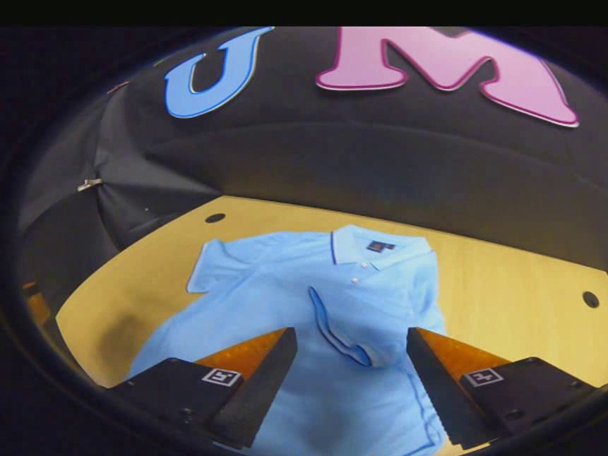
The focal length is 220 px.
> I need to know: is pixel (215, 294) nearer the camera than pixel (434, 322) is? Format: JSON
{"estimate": false}
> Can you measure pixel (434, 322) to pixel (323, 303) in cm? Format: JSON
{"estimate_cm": 15.5}
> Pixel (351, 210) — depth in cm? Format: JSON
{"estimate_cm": 48.8}
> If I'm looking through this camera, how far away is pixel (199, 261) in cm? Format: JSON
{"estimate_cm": 37.6}
